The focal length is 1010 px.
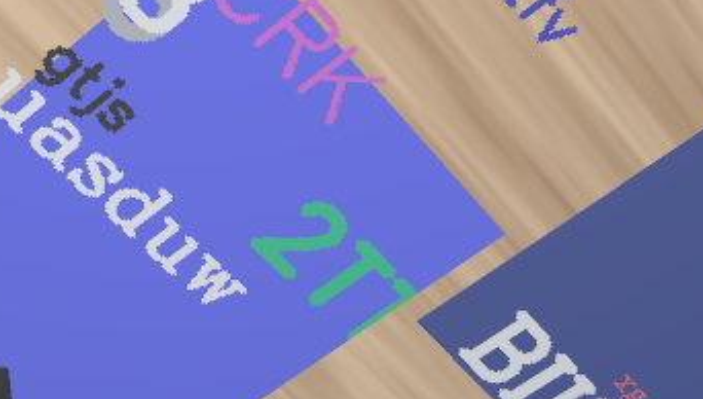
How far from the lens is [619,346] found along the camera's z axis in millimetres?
232

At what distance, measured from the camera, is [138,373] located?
21.8cm

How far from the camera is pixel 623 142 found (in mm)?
205

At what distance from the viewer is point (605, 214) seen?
21.3 cm

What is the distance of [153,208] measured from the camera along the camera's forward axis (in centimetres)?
19.7

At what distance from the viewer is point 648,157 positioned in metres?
0.207

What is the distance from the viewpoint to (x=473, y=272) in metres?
0.216

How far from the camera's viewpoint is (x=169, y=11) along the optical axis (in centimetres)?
17.7

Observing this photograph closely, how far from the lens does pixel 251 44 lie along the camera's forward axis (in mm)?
182
